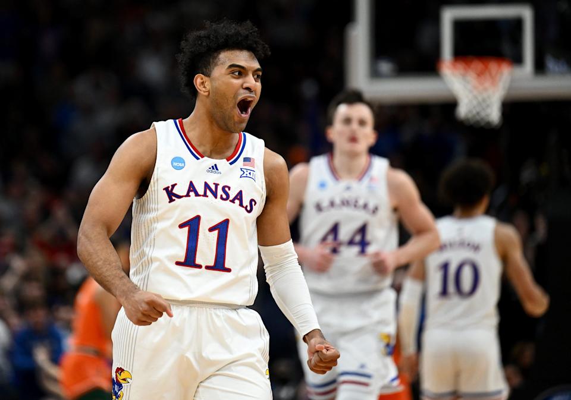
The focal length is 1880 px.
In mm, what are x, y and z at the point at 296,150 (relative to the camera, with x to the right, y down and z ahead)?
(160, -725, 27266)

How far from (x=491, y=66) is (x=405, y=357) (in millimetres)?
3966

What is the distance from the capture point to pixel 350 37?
19094 mm

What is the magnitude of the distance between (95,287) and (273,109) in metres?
14.4

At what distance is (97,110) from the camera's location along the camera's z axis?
31422mm

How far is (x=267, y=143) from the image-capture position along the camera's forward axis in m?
27.7

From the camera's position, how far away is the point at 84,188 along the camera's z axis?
29.3 meters

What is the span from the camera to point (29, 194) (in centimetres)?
2856

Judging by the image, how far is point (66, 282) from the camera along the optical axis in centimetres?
2484

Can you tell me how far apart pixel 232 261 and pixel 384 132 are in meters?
18.3

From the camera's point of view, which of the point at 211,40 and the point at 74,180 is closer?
the point at 211,40

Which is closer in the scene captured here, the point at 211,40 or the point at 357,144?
the point at 211,40

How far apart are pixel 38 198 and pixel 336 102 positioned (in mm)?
14259

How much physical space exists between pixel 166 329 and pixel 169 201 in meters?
0.62

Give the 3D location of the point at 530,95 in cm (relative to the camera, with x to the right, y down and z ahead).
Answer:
(239, -102, 1827)

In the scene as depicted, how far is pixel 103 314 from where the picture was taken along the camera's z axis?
15.8 meters

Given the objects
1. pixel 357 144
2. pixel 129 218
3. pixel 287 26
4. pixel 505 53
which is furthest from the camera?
pixel 287 26

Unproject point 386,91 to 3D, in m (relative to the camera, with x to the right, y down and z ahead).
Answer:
(1.02, -1.10, 18.95)

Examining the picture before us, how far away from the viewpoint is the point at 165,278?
8.69 meters

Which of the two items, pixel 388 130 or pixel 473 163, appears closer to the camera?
pixel 473 163

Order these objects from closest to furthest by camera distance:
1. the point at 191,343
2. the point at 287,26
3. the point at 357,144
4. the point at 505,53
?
the point at 191,343, the point at 357,144, the point at 505,53, the point at 287,26

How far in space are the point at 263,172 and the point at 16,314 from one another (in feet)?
47.0

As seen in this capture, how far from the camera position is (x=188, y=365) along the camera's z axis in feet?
28.1
